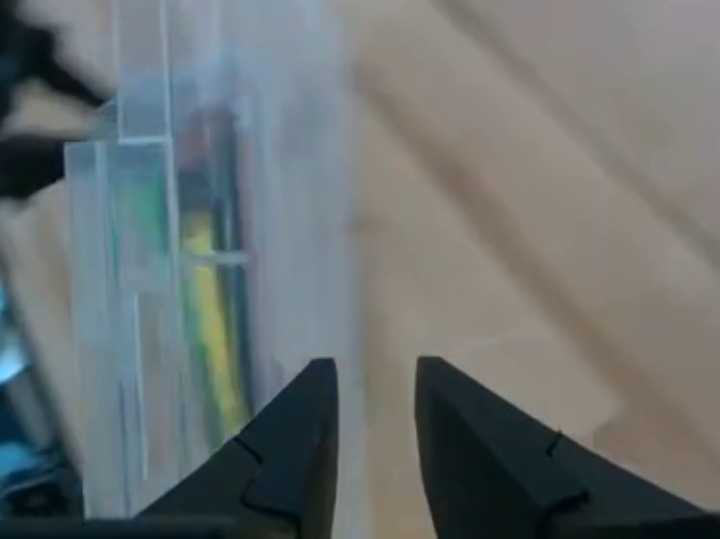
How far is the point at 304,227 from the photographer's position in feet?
0.858

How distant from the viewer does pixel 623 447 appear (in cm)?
18.0

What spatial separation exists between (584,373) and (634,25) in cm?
9.8

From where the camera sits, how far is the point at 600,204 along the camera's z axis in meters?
0.183

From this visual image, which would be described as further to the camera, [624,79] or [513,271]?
[513,271]

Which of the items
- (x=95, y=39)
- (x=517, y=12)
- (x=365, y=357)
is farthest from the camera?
(x=95, y=39)

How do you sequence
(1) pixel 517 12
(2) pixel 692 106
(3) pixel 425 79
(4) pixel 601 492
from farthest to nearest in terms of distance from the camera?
(3) pixel 425 79, (1) pixel 517 12, (2) pixel 692 106, (4) pixel 601 492

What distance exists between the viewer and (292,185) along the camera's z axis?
10.44 inches

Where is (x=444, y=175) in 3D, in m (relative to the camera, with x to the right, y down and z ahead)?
(0.029, -0.032, 0.217)

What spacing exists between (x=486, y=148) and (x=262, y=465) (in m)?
0.160

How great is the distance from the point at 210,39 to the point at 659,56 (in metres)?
0.205

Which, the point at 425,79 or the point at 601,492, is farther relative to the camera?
the point at 425,79

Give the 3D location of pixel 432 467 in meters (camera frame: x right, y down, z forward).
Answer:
(0.011, 0.030, 0.095)

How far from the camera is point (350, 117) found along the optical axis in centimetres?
24.4

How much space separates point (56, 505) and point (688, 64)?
40.4 cm

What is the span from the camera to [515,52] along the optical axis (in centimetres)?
19.9

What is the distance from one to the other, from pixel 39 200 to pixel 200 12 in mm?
209

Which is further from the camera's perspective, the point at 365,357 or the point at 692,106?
the point at 365,357

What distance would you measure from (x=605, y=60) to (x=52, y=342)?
388 mm

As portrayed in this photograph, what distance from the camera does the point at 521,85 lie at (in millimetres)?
198

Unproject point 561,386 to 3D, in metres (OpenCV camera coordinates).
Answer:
(0.061, 0.036, 0.191)

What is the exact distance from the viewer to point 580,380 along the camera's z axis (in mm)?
188

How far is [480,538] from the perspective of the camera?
77 millimetres
